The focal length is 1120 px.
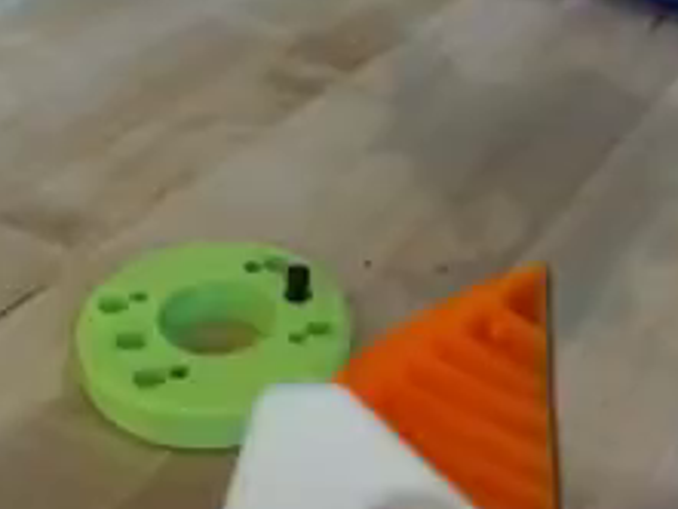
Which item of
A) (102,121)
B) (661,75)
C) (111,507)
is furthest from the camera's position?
(661,75)

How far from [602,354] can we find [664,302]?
44mm

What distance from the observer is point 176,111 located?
54.3cm

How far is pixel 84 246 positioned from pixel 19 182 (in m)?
0.053

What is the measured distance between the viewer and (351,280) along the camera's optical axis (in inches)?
17.74

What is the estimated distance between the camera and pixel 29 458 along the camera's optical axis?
1.238 feet

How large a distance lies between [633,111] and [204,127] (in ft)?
0.704

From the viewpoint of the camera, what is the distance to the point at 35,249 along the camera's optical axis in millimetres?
460

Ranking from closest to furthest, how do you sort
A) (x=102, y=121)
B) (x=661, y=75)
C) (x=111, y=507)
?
(x=111, y=507) < (x=102, y=121) < (x=661, y=75)

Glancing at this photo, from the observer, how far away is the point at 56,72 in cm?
56.9

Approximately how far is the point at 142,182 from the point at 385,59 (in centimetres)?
16.0

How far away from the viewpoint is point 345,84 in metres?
0.571

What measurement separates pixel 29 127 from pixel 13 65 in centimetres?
5.6

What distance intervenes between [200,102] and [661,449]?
11.14 inches

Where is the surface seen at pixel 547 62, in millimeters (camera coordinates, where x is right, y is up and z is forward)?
(114, 105, 601)

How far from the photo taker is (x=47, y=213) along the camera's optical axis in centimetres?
48.0

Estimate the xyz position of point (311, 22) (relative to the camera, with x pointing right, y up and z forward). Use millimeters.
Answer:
(-13, 126, 621)

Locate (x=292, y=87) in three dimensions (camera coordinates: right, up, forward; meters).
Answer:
(-0.021, 0.083, 0.566)

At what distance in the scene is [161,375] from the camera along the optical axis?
0.381m

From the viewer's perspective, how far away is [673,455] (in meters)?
0.378

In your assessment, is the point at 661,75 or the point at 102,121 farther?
the point at 661,75
